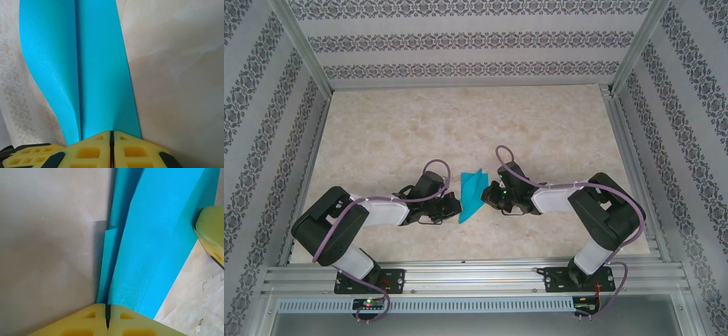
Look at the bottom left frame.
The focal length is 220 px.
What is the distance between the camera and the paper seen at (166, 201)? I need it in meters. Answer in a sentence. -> Relative to the camera, the paper seen at (166, 201) sits at a depth of 0.091 meters.
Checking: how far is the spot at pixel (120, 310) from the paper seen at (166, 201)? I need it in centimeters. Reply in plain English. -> Straight-line distance, the spot at pixel (120, 310) to the paper seen at (166, 201): 4.8 centimeters.
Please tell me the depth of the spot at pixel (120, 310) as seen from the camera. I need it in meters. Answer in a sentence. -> The range from the camera to the spot at pixel (120, 310) is 0.085 meters.
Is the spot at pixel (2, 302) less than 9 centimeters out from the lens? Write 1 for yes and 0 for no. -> 1
